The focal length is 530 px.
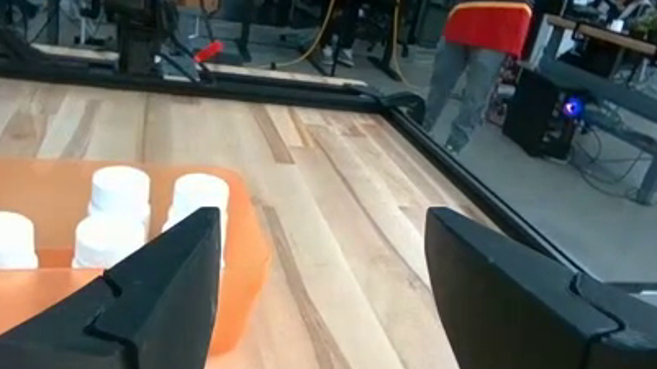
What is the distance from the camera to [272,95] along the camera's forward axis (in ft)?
2.543

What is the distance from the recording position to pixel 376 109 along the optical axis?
2.736ft

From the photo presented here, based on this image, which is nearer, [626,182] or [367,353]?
[367,353]

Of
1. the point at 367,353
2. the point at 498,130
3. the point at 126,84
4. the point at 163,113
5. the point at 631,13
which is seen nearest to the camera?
the point at 367,353

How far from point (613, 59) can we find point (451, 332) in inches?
146.22

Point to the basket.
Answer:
(77, 277)

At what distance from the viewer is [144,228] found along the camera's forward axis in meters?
0.296

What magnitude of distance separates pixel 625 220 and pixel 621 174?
2.136 ft

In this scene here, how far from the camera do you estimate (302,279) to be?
0.408m

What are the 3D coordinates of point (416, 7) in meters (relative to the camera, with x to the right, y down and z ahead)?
(0.721, -1.459, 4.371)

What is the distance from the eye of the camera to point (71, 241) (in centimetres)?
37.6

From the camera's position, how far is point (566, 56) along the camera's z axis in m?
3.630

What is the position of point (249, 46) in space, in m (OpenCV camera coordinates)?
(-0.600, -1.044, 3.953)

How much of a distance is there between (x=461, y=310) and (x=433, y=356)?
0.288m

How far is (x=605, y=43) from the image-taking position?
3397 mm

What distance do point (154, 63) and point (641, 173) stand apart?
3559 mm

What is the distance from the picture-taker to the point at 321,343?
35.0 cm

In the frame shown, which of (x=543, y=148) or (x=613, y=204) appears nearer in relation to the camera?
(x=613, y=204)
